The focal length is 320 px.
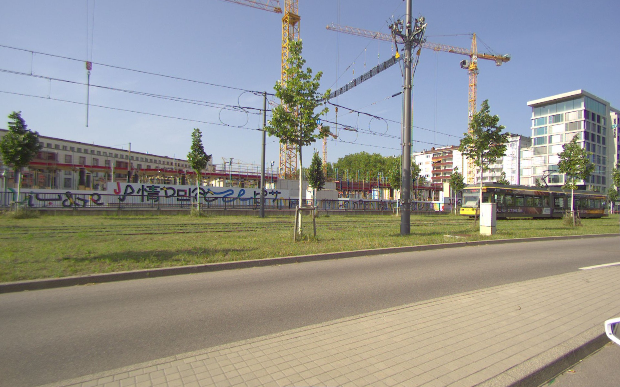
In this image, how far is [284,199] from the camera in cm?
4144

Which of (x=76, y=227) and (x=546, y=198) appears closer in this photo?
(x=76, y=227)

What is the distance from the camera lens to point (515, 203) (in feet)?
104

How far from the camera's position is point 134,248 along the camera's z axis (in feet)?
25.9

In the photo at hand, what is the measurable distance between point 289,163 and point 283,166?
1.37 metres

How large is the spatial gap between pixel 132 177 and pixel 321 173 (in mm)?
25046

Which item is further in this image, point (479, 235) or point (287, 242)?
point (479, 235)

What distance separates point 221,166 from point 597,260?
134 ft

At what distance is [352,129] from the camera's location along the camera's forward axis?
18.9 m

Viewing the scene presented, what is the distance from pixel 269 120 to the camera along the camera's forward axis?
9701 millimetres

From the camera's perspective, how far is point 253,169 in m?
46.0

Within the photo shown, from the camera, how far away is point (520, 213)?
3227 centimetres

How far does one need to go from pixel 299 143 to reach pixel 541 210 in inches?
1378

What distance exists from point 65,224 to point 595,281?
17285mm

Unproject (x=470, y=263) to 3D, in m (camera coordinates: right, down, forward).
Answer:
(3.61, 1.50, 7.26)

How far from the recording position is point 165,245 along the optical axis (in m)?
8.48

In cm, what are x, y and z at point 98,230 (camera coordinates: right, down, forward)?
(-788, 123, 1170)

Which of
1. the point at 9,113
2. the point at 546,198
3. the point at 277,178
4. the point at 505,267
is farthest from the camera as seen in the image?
the point at 277,178

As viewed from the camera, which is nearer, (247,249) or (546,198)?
(247,249)

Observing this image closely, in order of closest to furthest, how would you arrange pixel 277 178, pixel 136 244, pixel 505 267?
pixel 505 267 < pixel 136 244 < pixel 277 178

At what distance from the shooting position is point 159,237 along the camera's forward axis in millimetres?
11007

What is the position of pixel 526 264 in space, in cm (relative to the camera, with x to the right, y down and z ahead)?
(501, 155, 744)

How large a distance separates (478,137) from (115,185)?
106 feet
